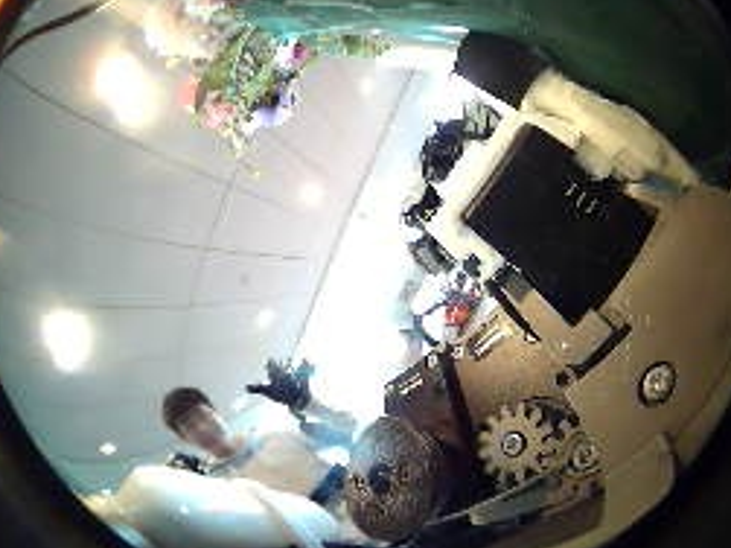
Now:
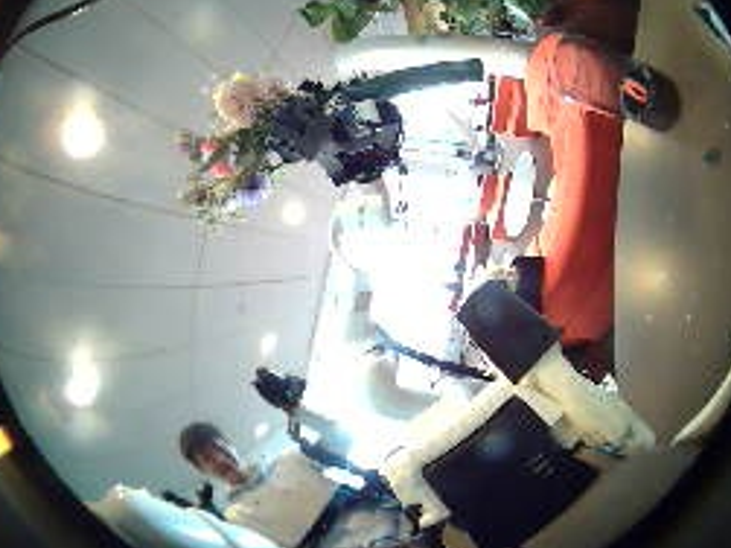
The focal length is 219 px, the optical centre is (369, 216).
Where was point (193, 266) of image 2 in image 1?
[205, 230]
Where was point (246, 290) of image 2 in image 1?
[252, 261]
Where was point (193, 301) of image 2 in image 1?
[199, 265]
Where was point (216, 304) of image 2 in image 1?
[222, 272]
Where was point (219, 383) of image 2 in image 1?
[211, 352]
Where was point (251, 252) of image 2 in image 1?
[264, 224]
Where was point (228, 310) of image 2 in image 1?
[232, 279]
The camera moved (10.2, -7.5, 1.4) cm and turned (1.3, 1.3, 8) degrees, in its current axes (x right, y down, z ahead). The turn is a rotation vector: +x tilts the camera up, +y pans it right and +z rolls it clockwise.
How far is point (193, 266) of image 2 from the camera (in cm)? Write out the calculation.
Same point in image 1: (205, 230)
Lens distortion: too large to triangulate
Depth ≈ 138.9 cm
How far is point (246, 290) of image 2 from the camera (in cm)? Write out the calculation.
Same point in image 1: (252, 261)
Lens distortion: too large to triangulate
Depth ≈ 191.7 cm
